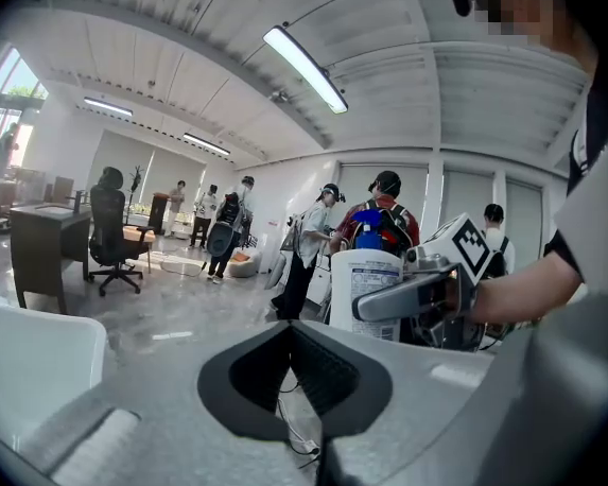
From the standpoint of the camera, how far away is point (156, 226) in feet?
11.40

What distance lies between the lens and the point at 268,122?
2526mm

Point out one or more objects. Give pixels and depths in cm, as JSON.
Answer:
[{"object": "bottle", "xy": [366, 287], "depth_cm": 16.7}]

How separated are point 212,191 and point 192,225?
163.1 cm

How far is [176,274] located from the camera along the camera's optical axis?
1.94 m

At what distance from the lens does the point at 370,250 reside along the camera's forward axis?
177mm

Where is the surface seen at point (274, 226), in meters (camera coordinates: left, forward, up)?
(0.641, 3.405, 0.358)

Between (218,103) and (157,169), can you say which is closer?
(218,103)

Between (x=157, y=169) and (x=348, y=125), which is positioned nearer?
(x=348, y=125)

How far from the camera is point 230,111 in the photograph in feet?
7.53

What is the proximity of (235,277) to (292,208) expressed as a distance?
71.68 inches

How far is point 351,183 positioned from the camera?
278.6 centimetres

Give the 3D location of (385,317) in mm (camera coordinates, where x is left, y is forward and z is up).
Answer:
(-85, 149, -77)

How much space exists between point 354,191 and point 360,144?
81.9 cm

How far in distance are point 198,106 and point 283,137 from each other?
181.6cm

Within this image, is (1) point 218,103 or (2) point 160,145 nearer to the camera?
(1) point 218,103

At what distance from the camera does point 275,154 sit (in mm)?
3782

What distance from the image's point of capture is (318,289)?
241.7cm
